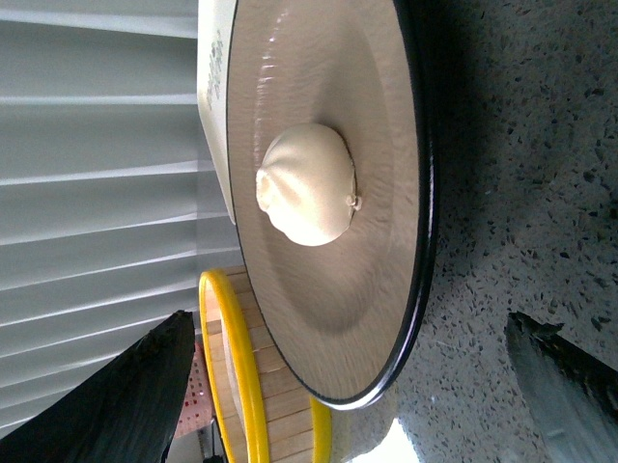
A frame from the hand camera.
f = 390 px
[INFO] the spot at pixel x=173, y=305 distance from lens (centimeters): 115.0
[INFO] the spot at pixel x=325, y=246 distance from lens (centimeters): 21.4
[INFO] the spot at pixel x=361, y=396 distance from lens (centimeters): 14.0
